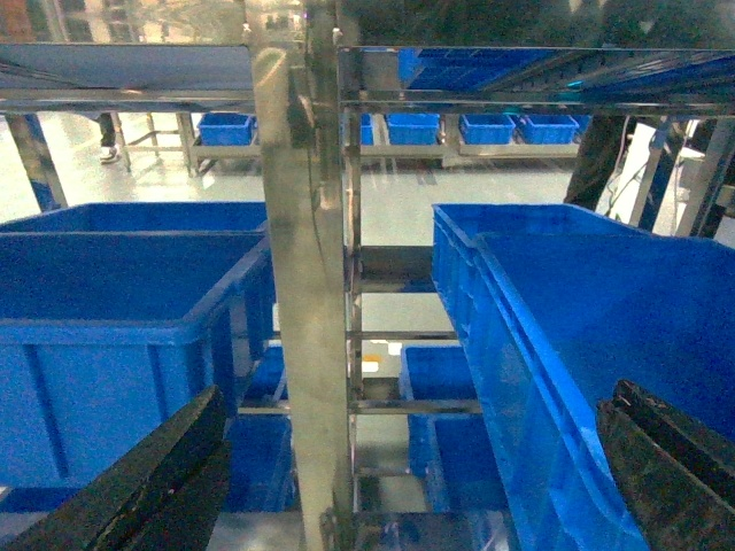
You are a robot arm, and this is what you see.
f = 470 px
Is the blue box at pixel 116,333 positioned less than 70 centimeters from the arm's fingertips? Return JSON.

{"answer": true}

